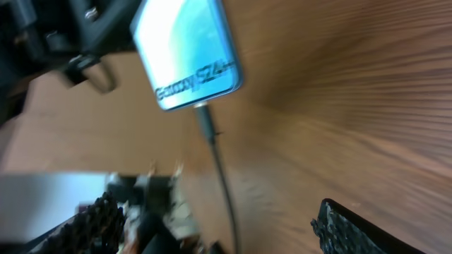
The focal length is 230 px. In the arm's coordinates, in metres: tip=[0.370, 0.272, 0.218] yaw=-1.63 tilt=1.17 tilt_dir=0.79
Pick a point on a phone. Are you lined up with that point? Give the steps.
Phone: at (182, 39)
Where the gripper would land if it went straight down: (449, 195)
Offset right in the picture ≈ -0.023 m
Offset up in the picture ≈ 0.089 m
Picture right, in the arm's axes = (cos(yaw), sin(yaw)) = (cos(-1.63), sin(-1.63)) = (-0.059, -0.998)
Picture up, in the arm's axes = (-sin(yaw), cos(yaw)) = (0.998, -0.059)
Move = offset right × picture right + offset up × picture up = -0.023 × (-0.059, -0.998) + 0.089 × (0.998, -0.059) = (0.090, 0.018) m
Target = tip + move = (0.370, 0.272) + (0.090, 0.018) = (0.460, 0.290) m
Length of the move = √(0.090² + 0.018²) = 0.092 m
Lined up (within 0.02 m)? 0.092 ≥ 0.02, so no
